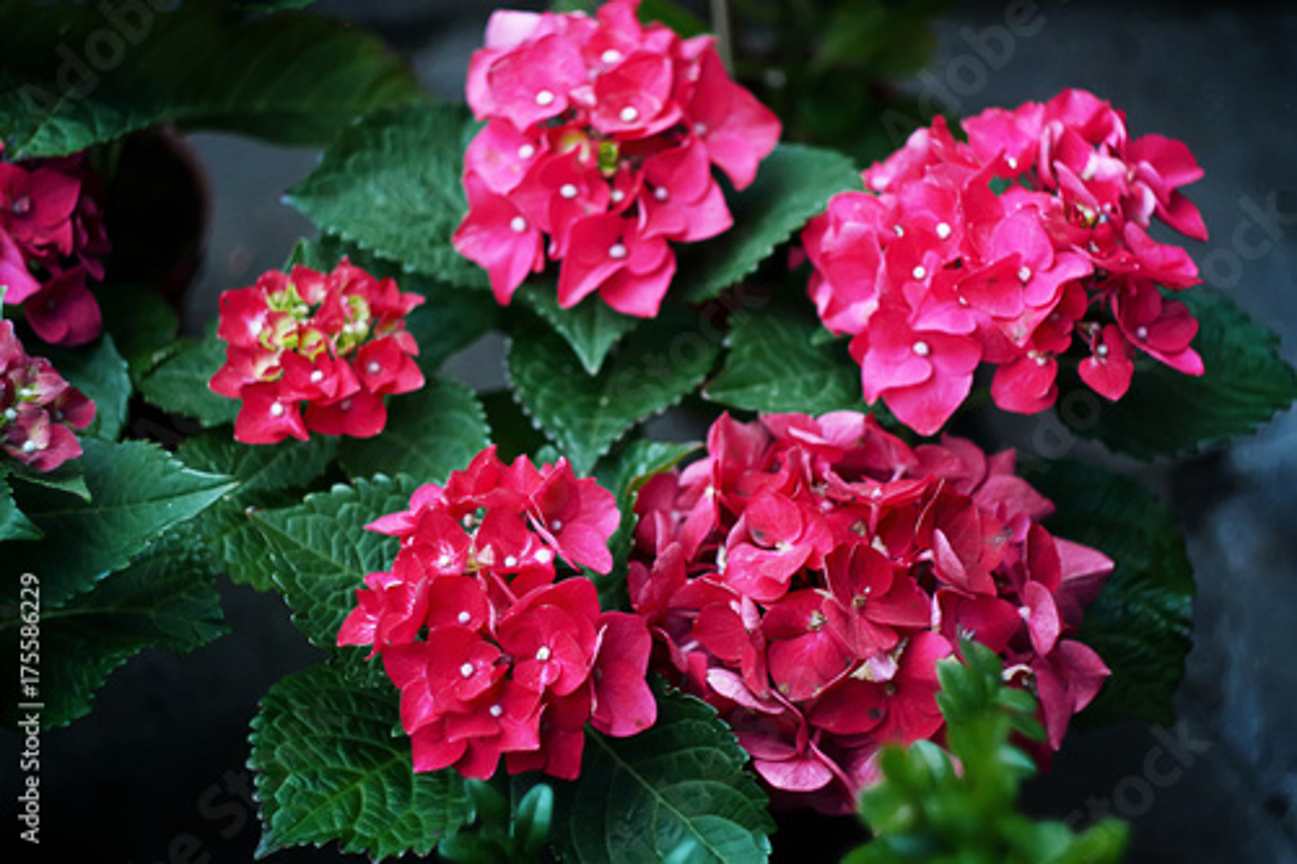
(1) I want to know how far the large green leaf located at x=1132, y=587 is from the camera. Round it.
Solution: From the viewpoint of this photo, the large green leaf located at x=1132, y=587 is 73 cm away.
